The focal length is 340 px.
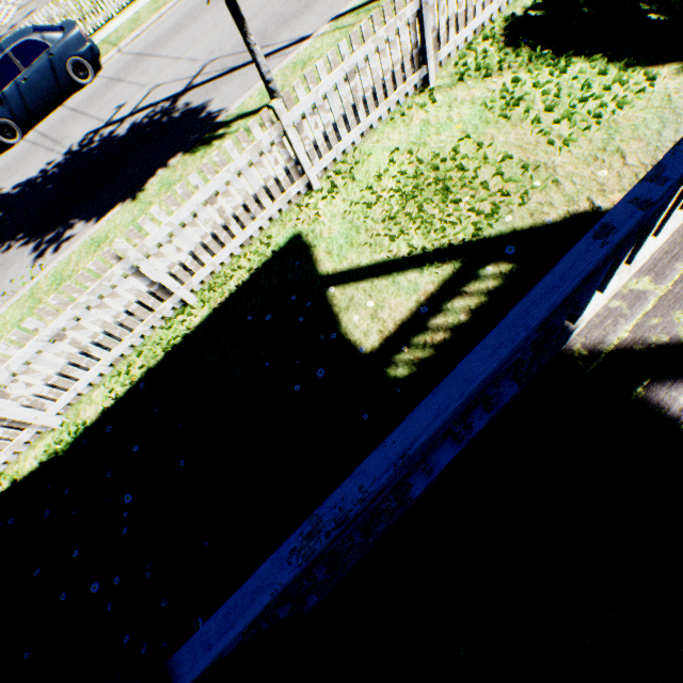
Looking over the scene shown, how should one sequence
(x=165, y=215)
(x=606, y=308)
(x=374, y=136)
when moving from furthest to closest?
1. (x=374, y=136)
2. (x=165, y=215)
3. (x=606, y=308)

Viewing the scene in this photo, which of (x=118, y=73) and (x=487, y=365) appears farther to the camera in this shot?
(x=118, y=73)

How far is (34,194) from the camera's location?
8.76 m

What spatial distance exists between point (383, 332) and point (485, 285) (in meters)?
1.18

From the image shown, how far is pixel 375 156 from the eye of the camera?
5.11 metres

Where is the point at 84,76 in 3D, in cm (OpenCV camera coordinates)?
(-835, -863, 1111)

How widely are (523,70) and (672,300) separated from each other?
455 centimetres

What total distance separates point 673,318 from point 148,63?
1393 cm

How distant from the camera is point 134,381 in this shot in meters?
4.70

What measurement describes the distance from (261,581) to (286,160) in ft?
15.9

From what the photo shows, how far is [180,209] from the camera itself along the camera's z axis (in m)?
4.16

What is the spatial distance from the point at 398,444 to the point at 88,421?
5.12 metres

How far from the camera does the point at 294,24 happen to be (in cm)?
809

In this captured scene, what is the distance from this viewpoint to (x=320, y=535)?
3.89 ft

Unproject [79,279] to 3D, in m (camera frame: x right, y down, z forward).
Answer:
(-3.03, -0.72, 3.94)

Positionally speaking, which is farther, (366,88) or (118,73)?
(118,73)

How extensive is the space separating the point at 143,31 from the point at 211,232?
12028 millimetres

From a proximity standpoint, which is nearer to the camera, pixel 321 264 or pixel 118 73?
pixel 321 264

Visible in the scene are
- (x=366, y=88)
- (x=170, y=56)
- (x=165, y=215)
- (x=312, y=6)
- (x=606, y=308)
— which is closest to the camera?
(x=606, y=308)

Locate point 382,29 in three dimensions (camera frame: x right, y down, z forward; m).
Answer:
(0.53, -4.05, 4.43)

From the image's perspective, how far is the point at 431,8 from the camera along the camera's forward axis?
4715 millimetres

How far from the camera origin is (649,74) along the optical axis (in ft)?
13.5

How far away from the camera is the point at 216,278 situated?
5066 millimetres
